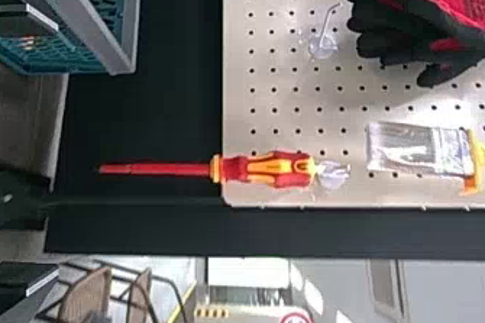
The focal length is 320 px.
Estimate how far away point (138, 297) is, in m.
1.885
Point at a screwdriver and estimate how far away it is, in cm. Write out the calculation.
Location: (280, 168)
Endpoints: (99, 169), (316, 169)
Span in the image = 316 - 99 = 217 px
Actual span ~ 21.3 cm
Distance = focal length * actual span / span in the image = 320 * 21.3 / 217 = 31.4 cm
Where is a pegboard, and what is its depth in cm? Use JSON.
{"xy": [303, 103], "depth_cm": 41.4}
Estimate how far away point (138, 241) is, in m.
0.429
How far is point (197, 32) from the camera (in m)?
0.502
